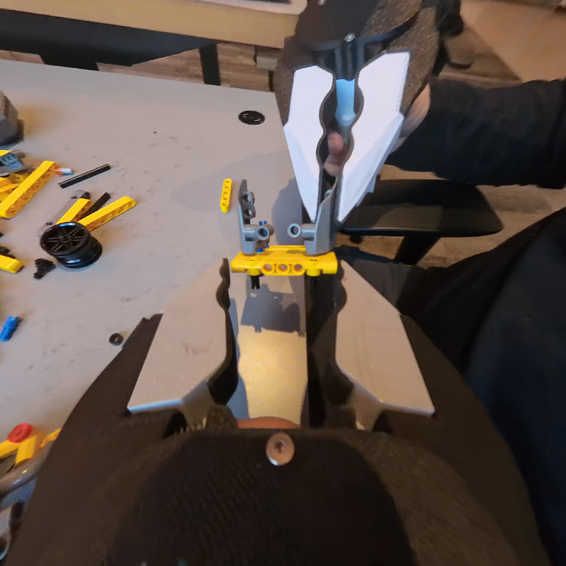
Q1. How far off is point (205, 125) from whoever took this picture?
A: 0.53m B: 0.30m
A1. B

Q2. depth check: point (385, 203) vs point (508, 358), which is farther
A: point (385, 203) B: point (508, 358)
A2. A

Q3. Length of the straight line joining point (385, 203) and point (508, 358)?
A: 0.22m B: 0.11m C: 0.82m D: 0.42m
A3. A

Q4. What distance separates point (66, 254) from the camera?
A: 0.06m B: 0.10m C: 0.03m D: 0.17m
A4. D

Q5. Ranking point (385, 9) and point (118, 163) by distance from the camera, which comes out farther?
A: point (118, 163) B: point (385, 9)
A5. A

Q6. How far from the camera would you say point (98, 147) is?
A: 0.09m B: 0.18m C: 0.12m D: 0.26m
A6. D

